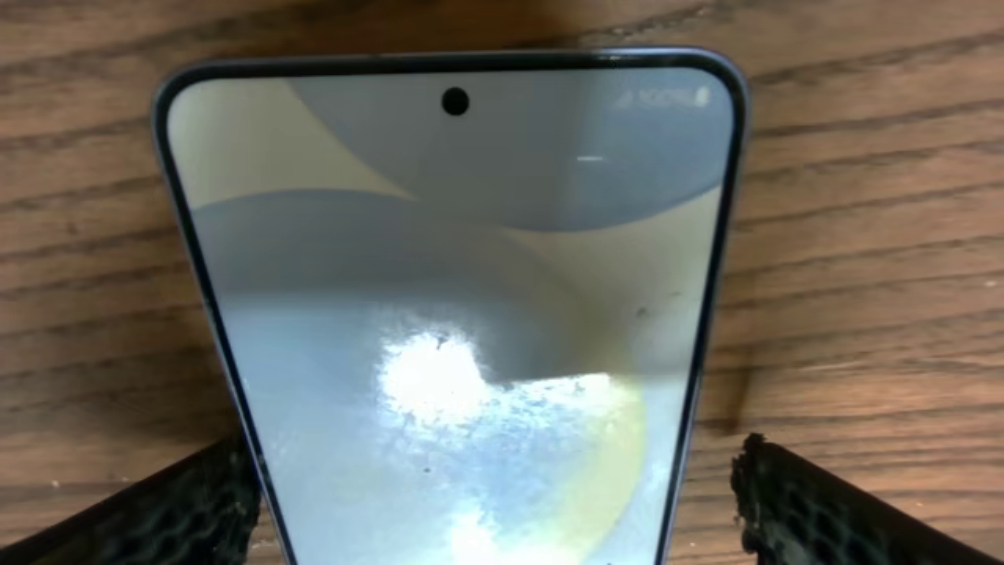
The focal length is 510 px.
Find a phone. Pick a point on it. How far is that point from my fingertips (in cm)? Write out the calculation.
Where the fingertips would meet: pixel (498, 464), depth ≈ 9.5 cm
Phone: pixel (455, 209), depth ≈ 6.9 cm
Ahead = object depth - fingertip depth = 6.9 - 9.5 = -2.6 cm
Right of the fingertips ≈ -0.5 cm
Down from the fingertips ≈ -4.4 cm
Straight-line distance = sqrt(ahead^2 + right^2 + down^2) = sqrt((-2.6)^2 + (-0.5)^2 + (-4.4)^2) = 5.1 cm
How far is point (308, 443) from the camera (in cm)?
8.6
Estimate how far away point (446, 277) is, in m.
0.073
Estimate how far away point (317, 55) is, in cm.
6.6
